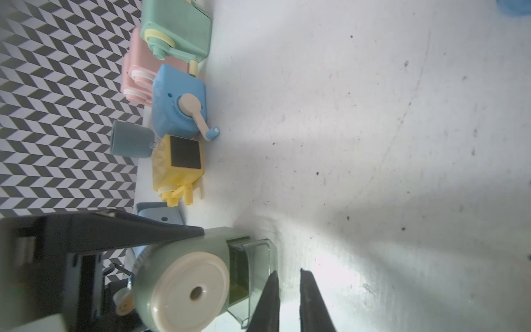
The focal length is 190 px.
What's the actual width across the yellow sharpener at <177, 152>?
=> About 0.066 m
Compute the depth of the yellow sharpener at <177, 152> in camera coordinates.
=> About 0.231 m
Looking at this photo, what's the depth of the blue cranked sharpener at <179, 98>?
=> About 0.236 m
